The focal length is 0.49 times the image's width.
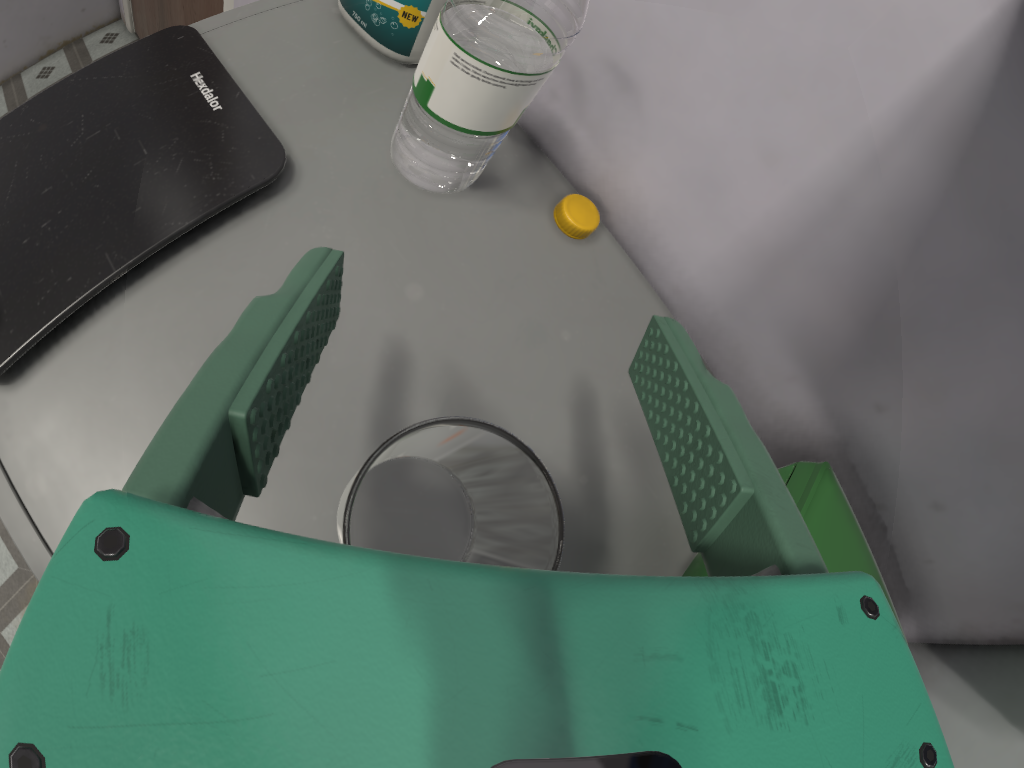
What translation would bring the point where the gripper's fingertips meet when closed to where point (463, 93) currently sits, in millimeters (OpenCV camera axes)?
(-19, -118, 66)

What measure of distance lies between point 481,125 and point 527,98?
0.091 feet

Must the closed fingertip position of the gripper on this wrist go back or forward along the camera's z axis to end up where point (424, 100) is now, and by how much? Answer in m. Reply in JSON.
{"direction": "forward", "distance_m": 0.081}

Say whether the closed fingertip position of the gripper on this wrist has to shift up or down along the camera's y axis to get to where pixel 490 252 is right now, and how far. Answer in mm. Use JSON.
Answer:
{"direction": "up", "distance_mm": 60}

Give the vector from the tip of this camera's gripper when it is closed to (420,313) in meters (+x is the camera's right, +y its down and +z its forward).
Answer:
(-0.047, -0.018, 0.128)

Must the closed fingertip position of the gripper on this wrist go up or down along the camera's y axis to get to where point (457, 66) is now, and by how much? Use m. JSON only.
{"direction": "up", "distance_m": 0.126}

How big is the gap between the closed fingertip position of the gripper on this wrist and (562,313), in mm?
174

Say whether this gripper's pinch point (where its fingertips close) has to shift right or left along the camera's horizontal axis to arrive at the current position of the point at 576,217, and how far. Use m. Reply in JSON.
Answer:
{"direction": "right", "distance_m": 0.048}

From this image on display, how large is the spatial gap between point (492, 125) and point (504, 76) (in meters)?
0.04

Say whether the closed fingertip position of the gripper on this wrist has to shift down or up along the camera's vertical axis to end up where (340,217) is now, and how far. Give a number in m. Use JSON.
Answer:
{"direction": "up", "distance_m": 0.074}

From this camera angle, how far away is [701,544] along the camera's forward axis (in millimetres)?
99

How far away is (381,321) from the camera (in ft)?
0.86

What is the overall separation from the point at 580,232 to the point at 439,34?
0.17 metres

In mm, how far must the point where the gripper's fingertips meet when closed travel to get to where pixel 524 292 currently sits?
164

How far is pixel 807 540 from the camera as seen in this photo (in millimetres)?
80

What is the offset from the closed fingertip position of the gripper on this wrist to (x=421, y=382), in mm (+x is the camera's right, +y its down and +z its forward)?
(-44, 21, 120)

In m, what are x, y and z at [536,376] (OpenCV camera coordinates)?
(0.015, -0.004, 0.294)

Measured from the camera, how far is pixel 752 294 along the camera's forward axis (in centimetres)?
29.4

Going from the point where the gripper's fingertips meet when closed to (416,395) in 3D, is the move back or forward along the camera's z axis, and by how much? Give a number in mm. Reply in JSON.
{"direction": "forward", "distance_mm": 117}

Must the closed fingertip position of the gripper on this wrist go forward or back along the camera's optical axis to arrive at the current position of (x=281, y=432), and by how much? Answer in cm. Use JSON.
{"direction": "back", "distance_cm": 5.0}
